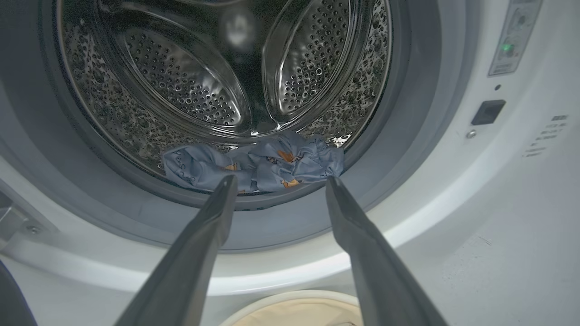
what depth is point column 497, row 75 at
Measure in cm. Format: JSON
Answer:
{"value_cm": 13.6}
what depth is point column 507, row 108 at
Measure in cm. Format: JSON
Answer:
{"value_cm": 15.7}
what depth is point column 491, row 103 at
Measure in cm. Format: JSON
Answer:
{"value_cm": 15.2}
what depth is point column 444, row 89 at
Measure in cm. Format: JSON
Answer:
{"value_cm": 15.1}
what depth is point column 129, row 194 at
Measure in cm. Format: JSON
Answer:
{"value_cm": 21.6}
